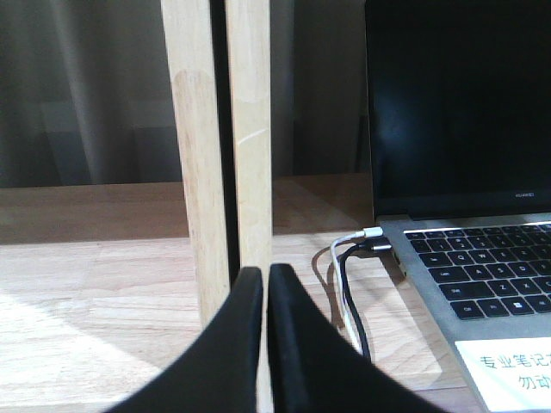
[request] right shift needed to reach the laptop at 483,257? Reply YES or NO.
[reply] YES
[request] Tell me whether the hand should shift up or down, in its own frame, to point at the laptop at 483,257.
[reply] Move the gripper down.
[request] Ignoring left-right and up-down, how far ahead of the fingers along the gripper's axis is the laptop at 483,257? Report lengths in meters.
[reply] Around 0.213m forward.
